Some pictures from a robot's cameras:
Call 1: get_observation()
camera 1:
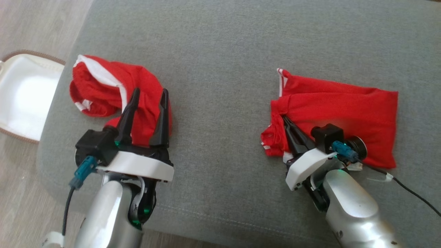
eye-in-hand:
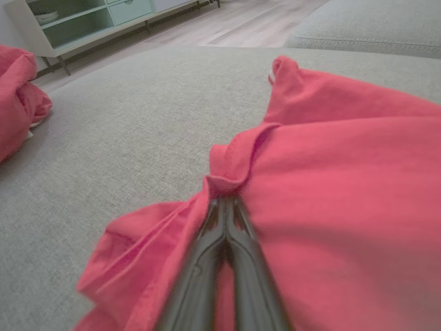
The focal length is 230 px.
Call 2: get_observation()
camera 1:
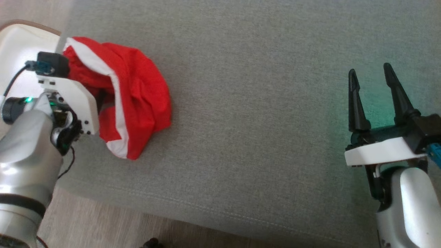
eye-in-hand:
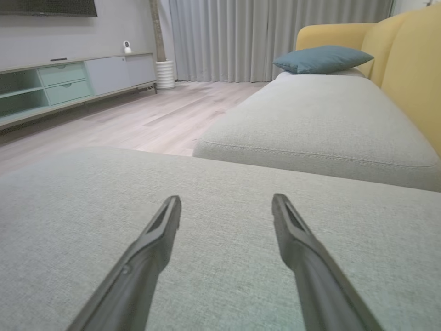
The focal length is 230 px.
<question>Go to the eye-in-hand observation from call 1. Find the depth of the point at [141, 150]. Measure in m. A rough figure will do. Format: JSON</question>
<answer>{"result_m": 0.17}</answer>
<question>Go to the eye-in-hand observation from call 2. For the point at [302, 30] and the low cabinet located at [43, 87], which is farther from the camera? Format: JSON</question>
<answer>{"result": "point at [302, 30]"}</answer>
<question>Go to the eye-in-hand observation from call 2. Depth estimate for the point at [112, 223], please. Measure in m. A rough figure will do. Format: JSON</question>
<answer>{"result_m": 0.24}</answer>
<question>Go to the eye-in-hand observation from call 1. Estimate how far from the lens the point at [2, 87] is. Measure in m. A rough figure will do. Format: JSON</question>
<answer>{"result_m": 0.19}</answer>
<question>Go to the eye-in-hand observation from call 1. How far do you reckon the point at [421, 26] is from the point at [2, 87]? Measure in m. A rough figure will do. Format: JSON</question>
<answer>{"result_m": 0.56}</answer>
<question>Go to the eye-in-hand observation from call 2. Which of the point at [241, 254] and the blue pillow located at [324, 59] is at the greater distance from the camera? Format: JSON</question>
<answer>{"result": "blue pillow located at [324, 59]"}</answer>
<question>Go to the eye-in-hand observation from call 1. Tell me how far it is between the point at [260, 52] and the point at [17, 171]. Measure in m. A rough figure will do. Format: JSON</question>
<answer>{"result_m": 0.29}</answer>
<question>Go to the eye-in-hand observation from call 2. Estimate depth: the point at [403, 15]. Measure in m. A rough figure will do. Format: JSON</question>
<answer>{"result_m": 1.20}</answer>
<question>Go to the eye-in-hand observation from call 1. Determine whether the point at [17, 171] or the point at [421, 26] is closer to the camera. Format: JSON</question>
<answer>{"result": "point at [17, 171]"}</answer>
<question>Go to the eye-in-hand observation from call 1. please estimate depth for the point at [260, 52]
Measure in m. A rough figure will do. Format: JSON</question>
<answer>{"result_m": 0.29}</answer>
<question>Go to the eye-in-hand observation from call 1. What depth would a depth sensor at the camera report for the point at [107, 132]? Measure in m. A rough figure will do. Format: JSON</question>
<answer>{"result_m": 0.20}</answer>
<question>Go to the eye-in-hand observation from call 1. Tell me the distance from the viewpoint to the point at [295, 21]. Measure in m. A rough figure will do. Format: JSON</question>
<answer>{"result_m": 1.82}</answer>
